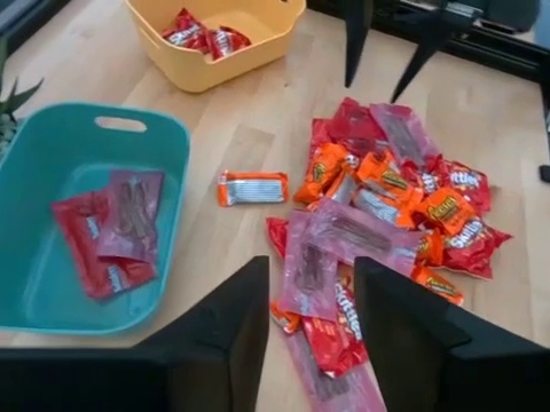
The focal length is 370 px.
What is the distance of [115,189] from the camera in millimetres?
385

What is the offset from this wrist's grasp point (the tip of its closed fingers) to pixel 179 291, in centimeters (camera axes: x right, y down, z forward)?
(-10.3, 6.1, 24.4)

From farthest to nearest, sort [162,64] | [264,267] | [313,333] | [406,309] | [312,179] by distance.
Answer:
1. [162,64]
2. [312,179]
3. [313,333]
4. [264,267]
5. [406,309]

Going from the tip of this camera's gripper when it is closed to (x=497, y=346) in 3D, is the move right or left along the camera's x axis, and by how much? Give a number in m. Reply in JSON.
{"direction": "right", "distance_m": 0.022}

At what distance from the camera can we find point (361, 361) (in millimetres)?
333

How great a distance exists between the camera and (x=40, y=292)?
1.086 ft

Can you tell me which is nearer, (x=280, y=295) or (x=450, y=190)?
(x=280, y=295)

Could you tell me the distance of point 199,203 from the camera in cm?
40.3

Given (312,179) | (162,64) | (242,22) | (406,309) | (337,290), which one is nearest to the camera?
(406,309)

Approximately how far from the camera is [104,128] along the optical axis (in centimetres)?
36.8

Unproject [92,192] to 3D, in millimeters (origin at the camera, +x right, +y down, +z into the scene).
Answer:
(-185, -13, 379)

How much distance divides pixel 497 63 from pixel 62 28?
0.659m

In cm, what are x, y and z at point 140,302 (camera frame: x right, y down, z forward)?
(-12.2, 8.8, 33.8)

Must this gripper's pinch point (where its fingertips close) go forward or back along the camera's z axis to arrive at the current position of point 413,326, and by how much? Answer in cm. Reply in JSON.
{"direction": "back", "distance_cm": 3.9}

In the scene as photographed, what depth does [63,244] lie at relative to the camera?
0.356m

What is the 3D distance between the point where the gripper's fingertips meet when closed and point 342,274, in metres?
0.275

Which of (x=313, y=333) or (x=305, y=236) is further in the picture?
(x=305, y=236)

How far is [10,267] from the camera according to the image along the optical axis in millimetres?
315

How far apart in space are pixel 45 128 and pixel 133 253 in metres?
0.141

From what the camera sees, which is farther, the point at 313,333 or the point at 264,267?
the point at 313,333

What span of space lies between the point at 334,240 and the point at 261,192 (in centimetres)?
9.5

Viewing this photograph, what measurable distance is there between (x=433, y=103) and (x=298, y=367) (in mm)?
418

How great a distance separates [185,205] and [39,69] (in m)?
0.270

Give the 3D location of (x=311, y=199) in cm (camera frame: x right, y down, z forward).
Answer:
(3.9, -0.7, 40.4)

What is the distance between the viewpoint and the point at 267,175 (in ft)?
1.334

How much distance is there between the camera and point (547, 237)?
44.2 centimetres

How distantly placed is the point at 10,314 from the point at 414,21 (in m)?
0.643
